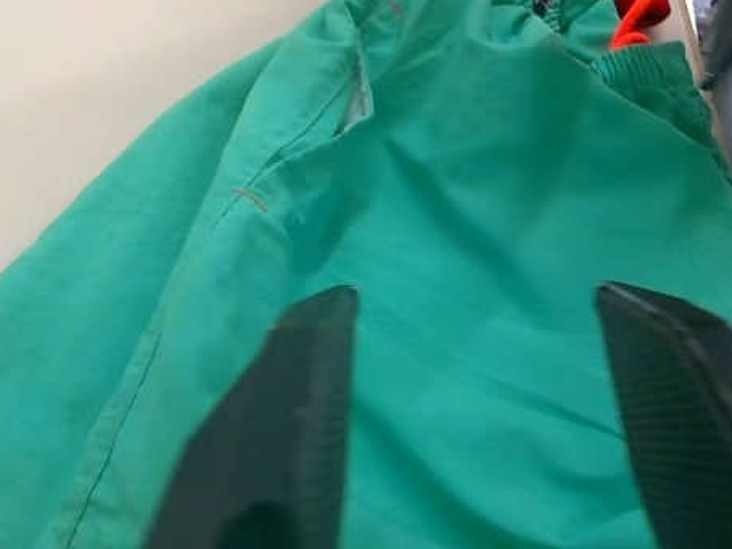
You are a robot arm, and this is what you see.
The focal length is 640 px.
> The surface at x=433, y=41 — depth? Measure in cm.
23.2 centimeters
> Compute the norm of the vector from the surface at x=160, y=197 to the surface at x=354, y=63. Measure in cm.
8.0 centimeters
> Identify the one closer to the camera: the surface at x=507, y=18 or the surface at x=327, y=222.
the surface at x=327, y=222
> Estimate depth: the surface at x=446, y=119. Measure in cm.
22.0 centimeters
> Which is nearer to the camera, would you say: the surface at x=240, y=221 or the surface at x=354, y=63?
the surface at x=240, y=221
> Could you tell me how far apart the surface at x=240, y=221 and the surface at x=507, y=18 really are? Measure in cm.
15.8 centimeters
